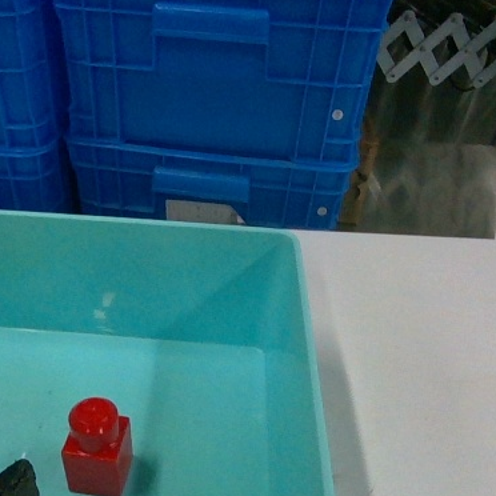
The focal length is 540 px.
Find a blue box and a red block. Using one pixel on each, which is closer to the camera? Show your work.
Blue box: at (208, 67), depth ~ 50.7 cm
Red block: at (99, 448), depth ~ 28.0 cm
Compare the depths: 28.0 < 50.7
Answer: red block
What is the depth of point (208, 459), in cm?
33.1
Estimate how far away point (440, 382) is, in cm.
39.6
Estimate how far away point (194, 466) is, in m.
0.327
